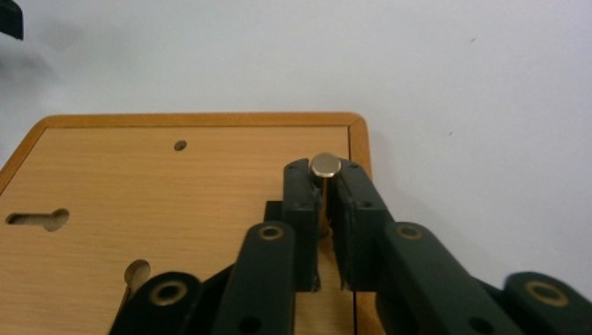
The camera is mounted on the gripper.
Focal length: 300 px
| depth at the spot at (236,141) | 0.13 meters |
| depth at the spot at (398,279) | 0.06 meters |
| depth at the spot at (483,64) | 0.19 meters |
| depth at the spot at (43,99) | 0.20 meters |
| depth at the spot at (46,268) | 0.09 meters |
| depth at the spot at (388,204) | 0.14 meters |
